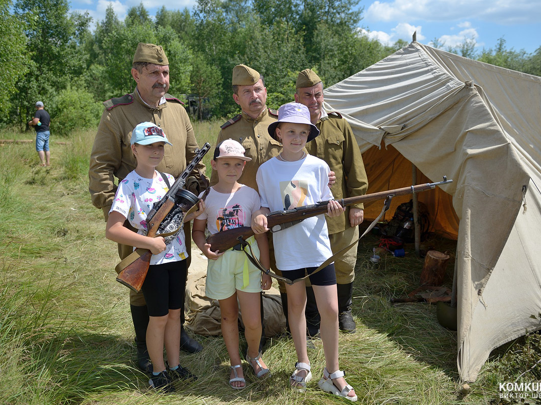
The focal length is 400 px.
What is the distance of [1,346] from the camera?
2.62 metres

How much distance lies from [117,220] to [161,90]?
1124 millimetres

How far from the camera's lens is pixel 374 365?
3.28m

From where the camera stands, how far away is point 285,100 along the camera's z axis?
1958cm

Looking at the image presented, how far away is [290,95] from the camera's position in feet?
63.6

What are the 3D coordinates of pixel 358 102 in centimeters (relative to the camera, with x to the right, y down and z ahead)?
(123, -141, 556)

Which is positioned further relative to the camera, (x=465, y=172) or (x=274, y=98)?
(x=274, y=98)

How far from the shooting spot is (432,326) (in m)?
3.95

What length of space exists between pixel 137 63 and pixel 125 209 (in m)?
1.18

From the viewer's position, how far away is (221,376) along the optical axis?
3116 mm

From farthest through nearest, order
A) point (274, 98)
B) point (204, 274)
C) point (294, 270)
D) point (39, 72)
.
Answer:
point (39, 72) → point (274, 98) → point (204, 274) → point (294, 270)

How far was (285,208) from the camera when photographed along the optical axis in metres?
2.82

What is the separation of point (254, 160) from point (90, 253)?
3.75 meters

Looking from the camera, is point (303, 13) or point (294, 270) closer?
point (294, 270)

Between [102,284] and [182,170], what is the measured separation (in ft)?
7.88

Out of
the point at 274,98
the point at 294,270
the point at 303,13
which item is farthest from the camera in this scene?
the point at 303,13

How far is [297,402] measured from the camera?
2.72 meters

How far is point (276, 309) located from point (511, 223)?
2.18 metres

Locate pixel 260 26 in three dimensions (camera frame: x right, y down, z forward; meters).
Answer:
(-0.85, -15.13, 33.81)

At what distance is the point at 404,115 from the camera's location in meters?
4.51

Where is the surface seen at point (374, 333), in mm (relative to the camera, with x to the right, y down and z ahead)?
(1012, 1282, 3868)

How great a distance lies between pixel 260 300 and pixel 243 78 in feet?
5.75

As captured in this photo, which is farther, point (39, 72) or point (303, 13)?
point (303, 13)
